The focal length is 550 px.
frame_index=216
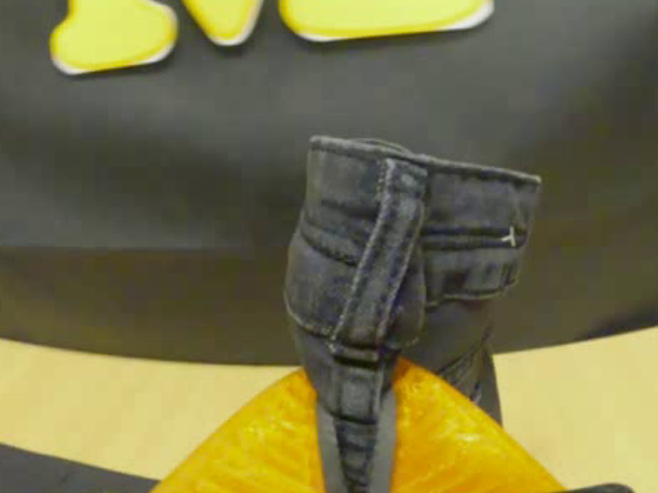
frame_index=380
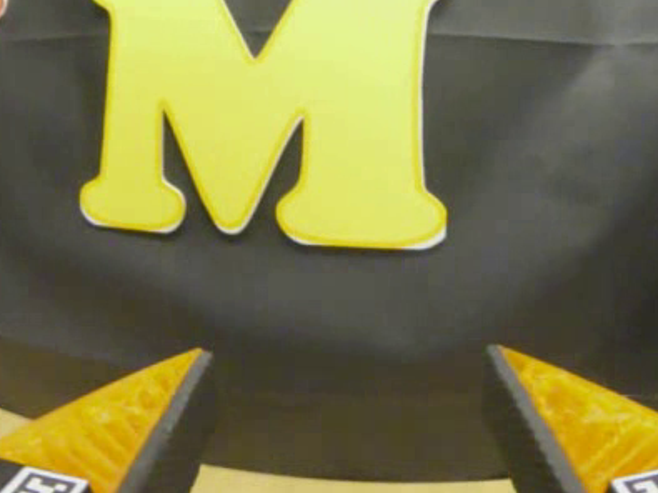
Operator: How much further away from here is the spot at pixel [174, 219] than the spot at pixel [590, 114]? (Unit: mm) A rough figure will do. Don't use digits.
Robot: Sixty-five millimetres.
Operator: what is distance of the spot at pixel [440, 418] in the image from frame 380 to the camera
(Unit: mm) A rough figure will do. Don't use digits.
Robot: Five hundred three millimetres.
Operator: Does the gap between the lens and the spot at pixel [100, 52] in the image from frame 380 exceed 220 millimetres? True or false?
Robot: True.
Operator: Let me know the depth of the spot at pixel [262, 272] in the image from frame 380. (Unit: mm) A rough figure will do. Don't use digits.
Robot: Four hundred sixty-two millimetres.
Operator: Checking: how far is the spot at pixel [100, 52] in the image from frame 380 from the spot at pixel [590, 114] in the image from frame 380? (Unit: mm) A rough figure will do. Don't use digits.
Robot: Four hundred forty-four millimetres.
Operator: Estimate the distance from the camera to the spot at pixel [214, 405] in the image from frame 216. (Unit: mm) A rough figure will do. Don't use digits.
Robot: Four hundred ninety-one millimetres.
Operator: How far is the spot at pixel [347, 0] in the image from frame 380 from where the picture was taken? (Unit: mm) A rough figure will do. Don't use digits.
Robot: Three hundred ninety-five millimetres.
